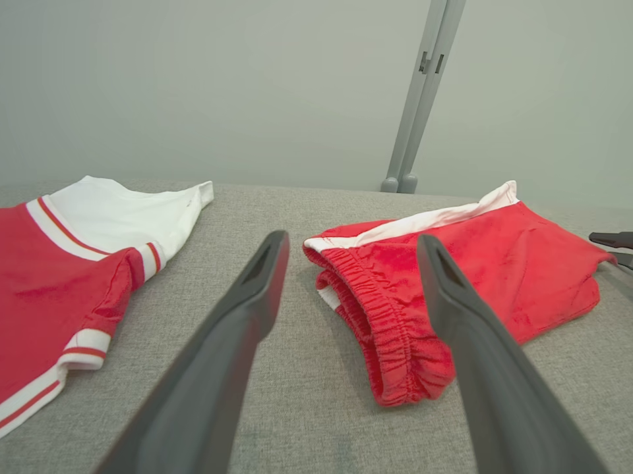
In camera coordinates, the slim grey metal post near column 423, row 99 has a depth of 59.9 centimetres.
In the depth comparison of the spot at column 484, row 72 and the spot at column 59, row 89, the closer one is the spot at column 59, row 89.
The segment joining the spot at column 198, row 59 and the slim grey metal post near column 423, row 99 has a length of 40.2 centimetres.
When the spot at column 72, row 441 and the spot at column 198, row 59 are compared by distance to the camera, the closer is the spot at column 72, row 441.
The distance from the camera to the spot at column 74, row 52 comes out to 46.5 centimetres.
